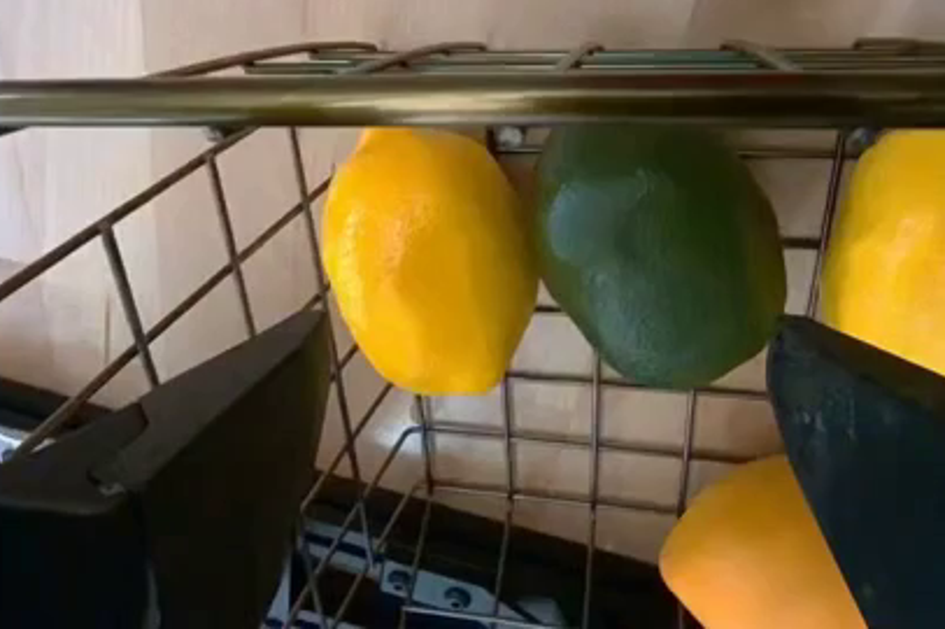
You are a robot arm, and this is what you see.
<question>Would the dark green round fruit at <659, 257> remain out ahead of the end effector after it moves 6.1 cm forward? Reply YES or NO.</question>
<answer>NO</answer>
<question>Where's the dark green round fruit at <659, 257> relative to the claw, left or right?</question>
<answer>right</answer>
